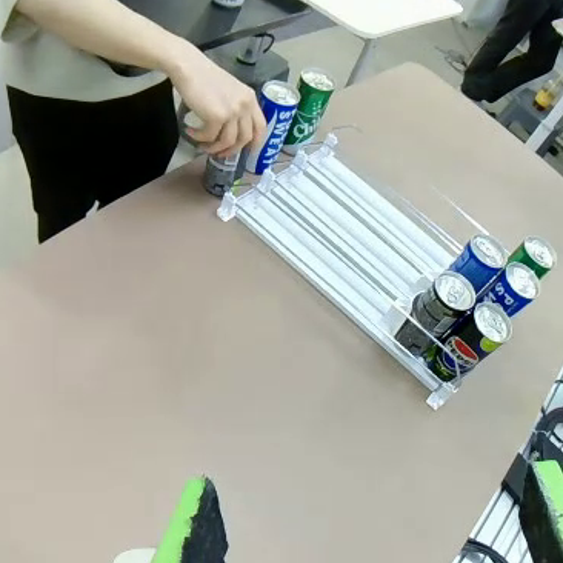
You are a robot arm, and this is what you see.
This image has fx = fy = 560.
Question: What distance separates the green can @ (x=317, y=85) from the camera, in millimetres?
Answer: That's 730 mm.

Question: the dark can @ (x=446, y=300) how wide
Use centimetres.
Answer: Approximately 5.3 cm.

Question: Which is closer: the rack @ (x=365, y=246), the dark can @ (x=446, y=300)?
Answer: It's the dark can.

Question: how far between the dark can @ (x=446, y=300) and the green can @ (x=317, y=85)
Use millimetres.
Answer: My estimate is 364 mm.

